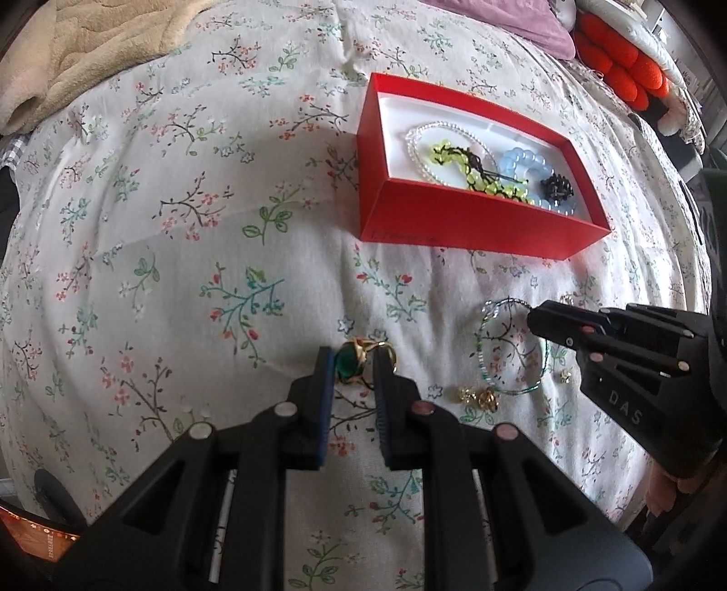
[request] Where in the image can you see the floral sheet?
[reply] (182, 227)
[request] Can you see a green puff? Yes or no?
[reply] No
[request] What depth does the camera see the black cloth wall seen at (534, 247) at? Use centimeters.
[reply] Not visible
